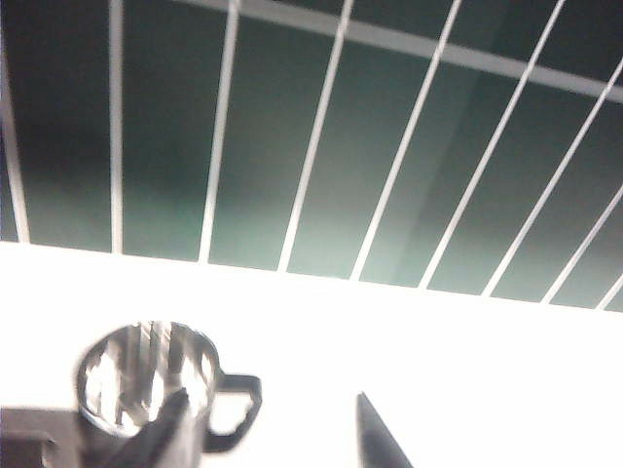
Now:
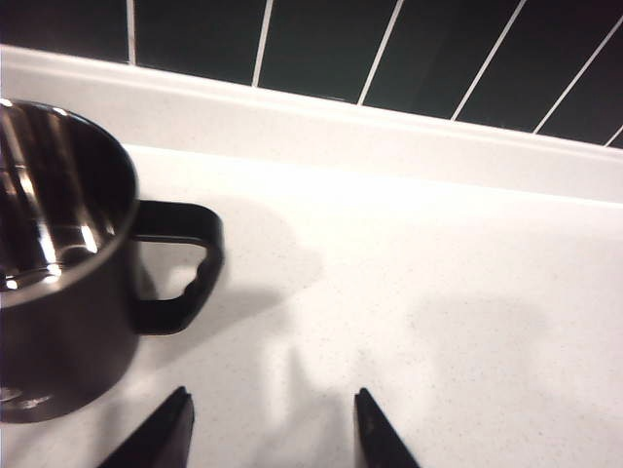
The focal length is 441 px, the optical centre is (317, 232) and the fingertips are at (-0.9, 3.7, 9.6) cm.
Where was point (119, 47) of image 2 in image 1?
[194, 253]
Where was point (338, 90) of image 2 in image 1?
[337, 272]
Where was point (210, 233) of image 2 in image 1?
[255, 388]
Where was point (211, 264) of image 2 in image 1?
[255, 406]
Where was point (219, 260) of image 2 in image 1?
[259, 403]
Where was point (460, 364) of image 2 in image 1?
out of view
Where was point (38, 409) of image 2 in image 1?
out of view
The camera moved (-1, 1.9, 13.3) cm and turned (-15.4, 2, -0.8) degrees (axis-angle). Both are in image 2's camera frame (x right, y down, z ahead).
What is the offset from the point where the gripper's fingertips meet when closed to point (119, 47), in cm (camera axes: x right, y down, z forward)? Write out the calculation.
In image 1: (194, 253)
Lens distortion: small
Corrected for the turn = (194, 253) rotated by (15.4, -2, 0.8) degrees = (174, 130)
Disparity in y = 130 - 47 = 83 px
Pixels from centre = 130 - 232 = -102 px
Depth = (focal length * move down - pixels from centre * move ahead) / disparity = (441 * 1.9 - (-102) * 13.3) / 83 = (837.9 - (-1356.6)) / 83 = 2194.5 / 83 = 26.4 cm
Right of the camera ~ -11.8 cm
Down from the camera ~ -11.0 cm
Offset = (right, down, depth) - fingertips = (-11.8, -11.0, 26.4) - (-0.9, 3.7, 9.6) = (-10.9, -14.7, 16.8) cm
Between the fingers? no
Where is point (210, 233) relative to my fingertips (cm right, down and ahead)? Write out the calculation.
In image 1: (255, 388)
Lens distortion: small
Corrected for the turn = (255, 388) rotated by (15.4, -2, 0.8) degrees = (242, 263)
Disparity in x = 242 - 210 = 32 px
Pixels from centre = 242 - 317 = -75 px
Depth = (focal length * move right - pixels from centre * move ahead) / disparity = (441 * (-1) - (-75) * 13.3) / 32 = (-441 - (-997.5)) / 32 = 556.5 / 32 = 17.4 cm
Right of the camera = (x - centre x) * depth / focal length = (210 - 317) * 17.4 / 441 = -4.2 cm
Down from the camera = (y - centre y) * depth / focal length = (233 - 232) * 17.4 / 441 = 0.0 cm
Offset = (right, down, depth) - fingertips = (-4.2, 0.0, 17.4) - (-0.9, 3.7, 9.6) = (-3.3, -3.7, 7.8) cm
Between the fingers? no
